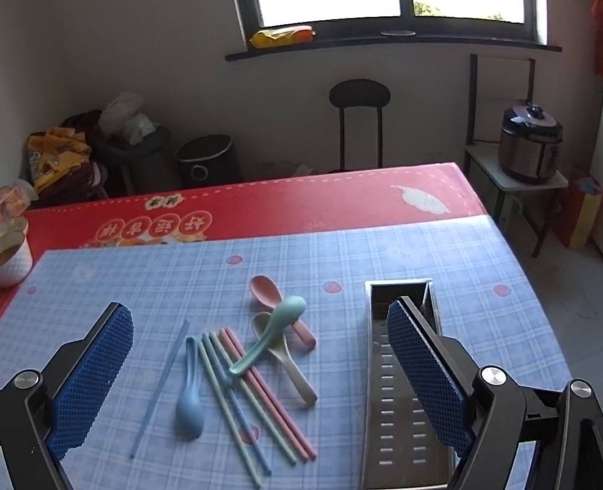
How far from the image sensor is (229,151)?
1.32m

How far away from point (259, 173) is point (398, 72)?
76.0 cm

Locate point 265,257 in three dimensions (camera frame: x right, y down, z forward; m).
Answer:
(-0.062, 0.021, 0.599)

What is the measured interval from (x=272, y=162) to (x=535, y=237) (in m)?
1.41

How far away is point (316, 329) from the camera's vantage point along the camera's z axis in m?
0.47

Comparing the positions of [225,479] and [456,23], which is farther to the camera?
[456,23]

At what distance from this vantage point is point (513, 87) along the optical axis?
50.32 inches

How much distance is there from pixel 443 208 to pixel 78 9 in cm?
159.2

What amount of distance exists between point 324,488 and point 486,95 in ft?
5.21

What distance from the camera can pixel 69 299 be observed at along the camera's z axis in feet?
1.82

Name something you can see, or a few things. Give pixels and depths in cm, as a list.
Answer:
- metal tray (400, 455): 32.3 cm
- lone blue chopstick (159, 387): 41.8 cm
- tabletop (375, 247): 58.7 cm

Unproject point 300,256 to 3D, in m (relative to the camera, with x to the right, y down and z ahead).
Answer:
(-0.001, 0.019, 0.593)

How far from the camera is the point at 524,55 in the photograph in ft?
3.86

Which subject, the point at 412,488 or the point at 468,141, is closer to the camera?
the point at 412,488

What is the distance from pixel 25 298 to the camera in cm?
56.0

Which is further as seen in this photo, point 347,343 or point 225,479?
point 347,343

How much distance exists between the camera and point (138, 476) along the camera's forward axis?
31.5 centimetres

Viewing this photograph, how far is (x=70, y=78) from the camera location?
121.4cm
